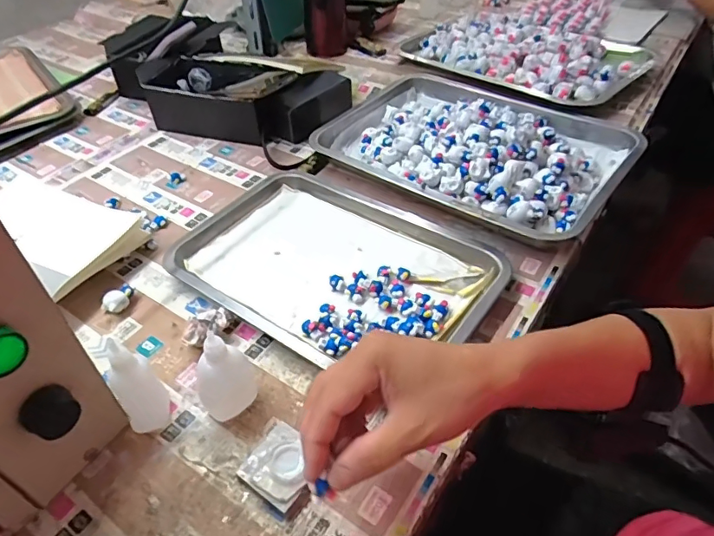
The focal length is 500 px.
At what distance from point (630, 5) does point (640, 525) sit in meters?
0.951

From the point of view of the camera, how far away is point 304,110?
26.80 inches

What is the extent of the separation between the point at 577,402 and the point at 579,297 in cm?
129.3

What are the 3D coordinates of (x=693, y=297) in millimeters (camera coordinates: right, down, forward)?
(963, 86, 1471)

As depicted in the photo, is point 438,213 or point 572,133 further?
point 572,133

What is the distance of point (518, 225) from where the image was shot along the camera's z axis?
0.503 metres

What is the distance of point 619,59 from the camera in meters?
0.792

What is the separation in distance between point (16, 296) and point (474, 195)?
0.437 m

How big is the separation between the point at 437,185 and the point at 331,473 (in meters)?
0.374

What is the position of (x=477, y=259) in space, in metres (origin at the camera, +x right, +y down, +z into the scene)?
(0.123, -0.008, 0.518)

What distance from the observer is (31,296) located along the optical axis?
0.935 feet

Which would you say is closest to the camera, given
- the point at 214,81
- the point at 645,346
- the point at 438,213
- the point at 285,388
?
the point at 645,346

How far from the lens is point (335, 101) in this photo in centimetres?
72.1

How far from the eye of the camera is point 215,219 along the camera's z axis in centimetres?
58.8

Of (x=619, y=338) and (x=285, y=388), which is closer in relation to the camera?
(x=619, y=338)

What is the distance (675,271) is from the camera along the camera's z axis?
56.54 inches

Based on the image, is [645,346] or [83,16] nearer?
[645,346]

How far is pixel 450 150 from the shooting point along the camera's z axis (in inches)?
22.64

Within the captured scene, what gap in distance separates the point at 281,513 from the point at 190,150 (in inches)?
21.20

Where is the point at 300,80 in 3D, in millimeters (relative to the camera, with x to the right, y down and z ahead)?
(-81, -267, 706)

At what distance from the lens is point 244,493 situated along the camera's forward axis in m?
0.354

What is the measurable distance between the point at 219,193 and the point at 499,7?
2.408 feet

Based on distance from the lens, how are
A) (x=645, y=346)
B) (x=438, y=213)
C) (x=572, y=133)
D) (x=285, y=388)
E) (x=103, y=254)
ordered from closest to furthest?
(x=645, y=346) < (x=285, y=388) < (x=103, y=254) < (x=438, y=213) < (x=572, y=133)
